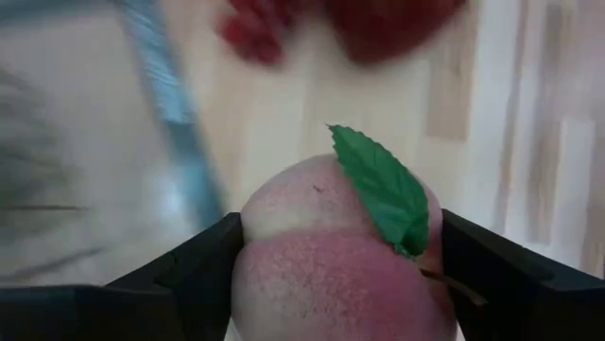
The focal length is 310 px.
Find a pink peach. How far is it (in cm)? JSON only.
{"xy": [331, 276], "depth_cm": 7.4}
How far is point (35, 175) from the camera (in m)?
0.203
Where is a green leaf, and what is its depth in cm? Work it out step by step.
Location: (383, 190)
Edge pixels: (360, 198), (408, 170)
Span in the image = sqrt((408 - 360)^2 + (198 - 170)^2) = 56 px
True span ≈ 1.6 cm
Distance = focal length * true span / span in the image = 310 * 1.6 / 56 = 8.9 cm
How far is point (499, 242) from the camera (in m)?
0.079
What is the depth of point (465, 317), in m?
0.083
